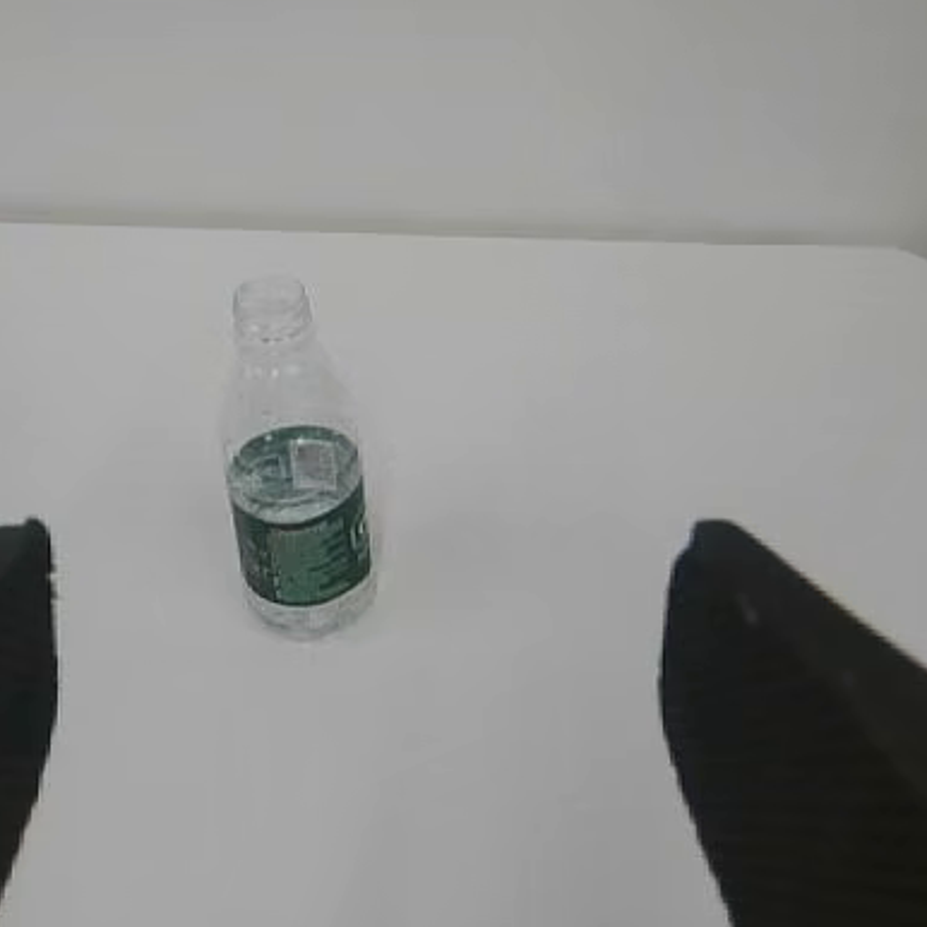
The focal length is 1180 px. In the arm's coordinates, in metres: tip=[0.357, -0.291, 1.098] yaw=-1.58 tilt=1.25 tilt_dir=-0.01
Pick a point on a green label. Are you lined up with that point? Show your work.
Green label: at (301, 565)
Spot straight below the gripper: below the image
Offset right in the image ≈ -0.013 m
Offset up in the image ≈ 0.225 m
Image right, in the arm's axes = (cos(yaw), sin(yaw)) = (cos(-1.58), sin(-1.58)) = (-0.009, -1.000)
Image up, in the arm's axes = (-sin(yaw), cos(yaw)) = (1.000, -0.009)
Move = offset right × image right + offset up × image up = -0.013 × (-0.009, -1.000) + 0.225 × (1.000, -0.009) = (0.225, 0.011) m
Target = tip + move = (0.357, -0.291) + (0.225, 0.011) = (0.582, -0.280) m
Distance to move = √(0.225² + 0.011²) = 0.225 m
Lined up (within 0.02 m)? 0.225 ≥ 0.02, so no
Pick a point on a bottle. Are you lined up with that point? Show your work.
Bottle: at (286, 431)
Spot straight below the gripper: below the image
Offset right in the image ≈ -0.018 m
Offset up in the image ≈ 0.249 m
Image right, in the arm's axes = (cos(yaw), sin(yaw)) = (cos(-1.58), sin(-1.58)) = (-0.009, -1.000)
Image up, in the arm's axes = (-sin(yaw), cos(yaw)) = (1.000, -0.009)
Move = offset right × image right + offset up × image up = -0.018 × (-0.009, -1.000) + 0.249 × (1.000, -0.009) = (0.249, 0.016) m
Target = tip + move = (0.357, -0.291) + (0.249, 0.016) = (0.606, -0.275) m
Distance to move = √(0.249² + 0.016²) = 0.250 m
Lined up (within 0.02 m)? 0.250 ≥ 0.02, so no
